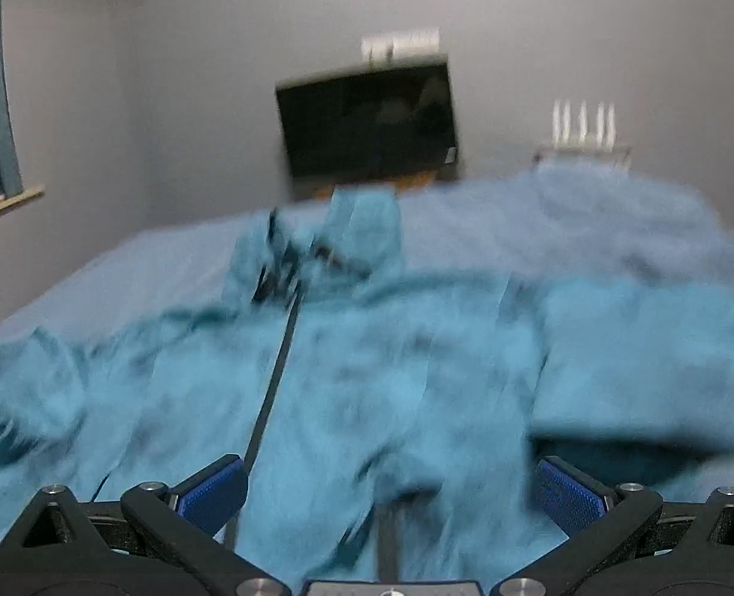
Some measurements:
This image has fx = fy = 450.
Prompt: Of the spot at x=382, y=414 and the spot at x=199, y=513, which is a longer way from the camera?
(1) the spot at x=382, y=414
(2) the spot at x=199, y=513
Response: (1) the spot at x=382, y=414

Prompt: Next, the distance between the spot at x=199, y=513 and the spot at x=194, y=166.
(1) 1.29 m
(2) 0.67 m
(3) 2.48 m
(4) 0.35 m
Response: (3) 2.48 m

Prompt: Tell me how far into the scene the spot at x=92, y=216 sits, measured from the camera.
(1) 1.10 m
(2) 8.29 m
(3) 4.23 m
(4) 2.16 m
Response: (4) 2.16 m

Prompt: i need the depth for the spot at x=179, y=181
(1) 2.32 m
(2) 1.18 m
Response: (1) 2.32 m

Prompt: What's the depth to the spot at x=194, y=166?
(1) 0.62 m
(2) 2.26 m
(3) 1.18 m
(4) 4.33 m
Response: (2) 2.26 m

